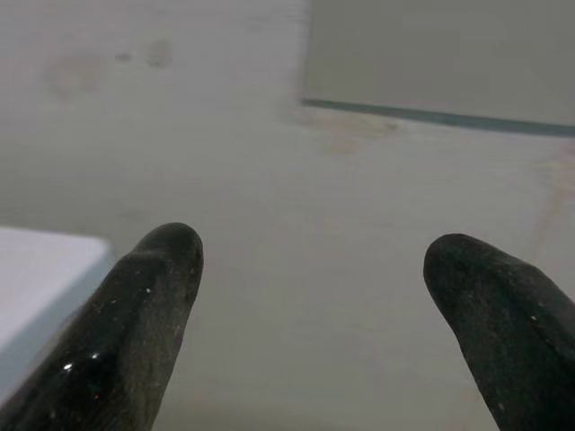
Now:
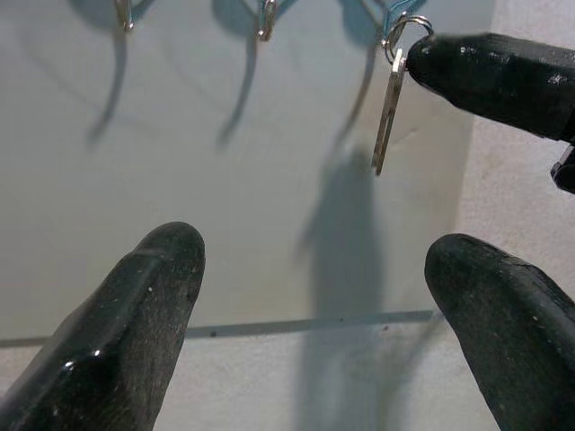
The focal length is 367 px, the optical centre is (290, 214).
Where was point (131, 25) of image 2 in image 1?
out of view
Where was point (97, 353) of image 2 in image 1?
on the gripper
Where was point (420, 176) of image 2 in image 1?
out of view
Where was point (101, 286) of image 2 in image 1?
on the gripper
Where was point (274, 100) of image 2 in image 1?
out of view
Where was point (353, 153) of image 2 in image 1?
out of view
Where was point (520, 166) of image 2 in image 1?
out of view
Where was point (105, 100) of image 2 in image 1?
out of view
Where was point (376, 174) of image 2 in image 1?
out of view
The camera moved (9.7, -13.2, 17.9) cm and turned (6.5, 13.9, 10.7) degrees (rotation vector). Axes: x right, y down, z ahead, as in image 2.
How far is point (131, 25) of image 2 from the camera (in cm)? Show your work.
Match in image 1: out of view, so can't triangulate
Depth ≈ 16.9 cm
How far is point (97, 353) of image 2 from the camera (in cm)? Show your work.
Match in image 1: it moves with the camera, so can't triangulate
Depth ≈ 5.4 cm
